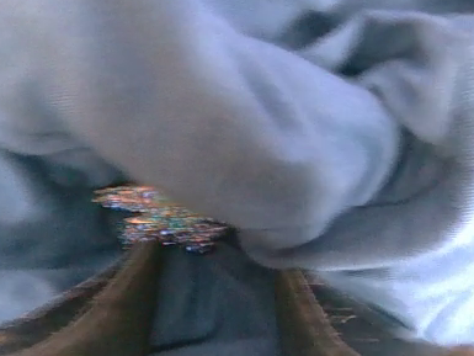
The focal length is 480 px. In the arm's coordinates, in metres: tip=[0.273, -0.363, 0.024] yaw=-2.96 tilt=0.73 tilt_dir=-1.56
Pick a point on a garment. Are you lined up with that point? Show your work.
Garment: pixel (376, 83)
Where the gripper would land if lowered straight down: (214, 253)
Gap right in the picture ≈ 0.026 m
Gap up in the picture ≈ 0.048 m
Picture right, in the arm's axes = (cos(yaw), sin(yaw)) = (cos(-2.96), sin(-2.96)) = (-0.984, -0.181)
Picture up, in the arm's axes = (-sin(yaw), cos(yaw)) = (0.181, -0.984)
Move = gap right · picture right + gap up · picture up = 0.026 · (-0.984, -0.181) + 0.048 · (0.181, -0.984) = (-0.017, -0.052) m
Goal = tip + move = (0.273, -0.363) + (-0.017, -0.052) = (0.256, -0.415) m
Length of the move = √((-0.017)² + (-0.052)²) = 0.055 m
Lined up (within 0.02 m)? 0.055 ≥ 0.02, so no
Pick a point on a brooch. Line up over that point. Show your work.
Brooch: pixel (163, 221)
Where the gripper would land if lowered straight down: (214, 253)
Gap right in the picture ≈ -0.016 m
Gap up in the picture ≈ 0.015 m
Picture right, in the arm's axes = (cos(yaw), sin(yaw)) = (cos(-2.96), sin(-2.96)) = (-0.984, -0.181)
Picture up, in the arm's axes = (-sin(yaw), cos(yaw)) = (0.181, -0.984)
Move = gap right · picture right + gap up · picture up = -0.016 · (-0.984, -0.181) + 0.015 · (0.181, -0.984) = (0.018, -0.012) m
Goal = tip + move = (0.273, -0.363) + (0.018, -0.012) = (0.291, -0.375) m
Length of the move = √(0.018² + (-0.012)²) = 0.022 m
Lined up to begin with (within 0.02 m)? 0.022 ≥ 0.02, so no
